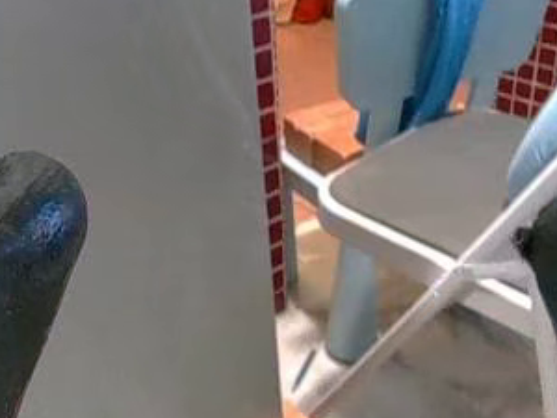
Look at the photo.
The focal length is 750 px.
How far do you reckon the spot at (30, 270) is from the spot at (10, 13) in inches? Approx. 14.4 in.
I need the depth offset of the spot at (301, 313) relative to the spot at (30, 270), please. Answer in inches. Approx. 50.5 in.
ok so the spot at (64, 80) and the spot at (483, 12), which one is further away from the camera in this shot The spot at (483, 12).
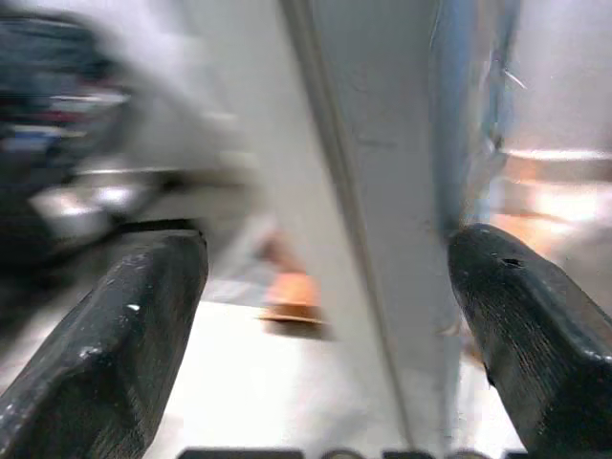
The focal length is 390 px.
How far do you reckon the spot at (572, 317) is from the spot at (442, 237) in inches? Approx. 1.9 in.
I need the depth offset of the spot at (163, 247) relative to the spot at (133, 320), please. Answer in inches. Approx. 0.9 in.
ok so the spot at (572, 317) and the spot at (574, 209), which one is further away from the camera in this shot The spot at (574, 209).
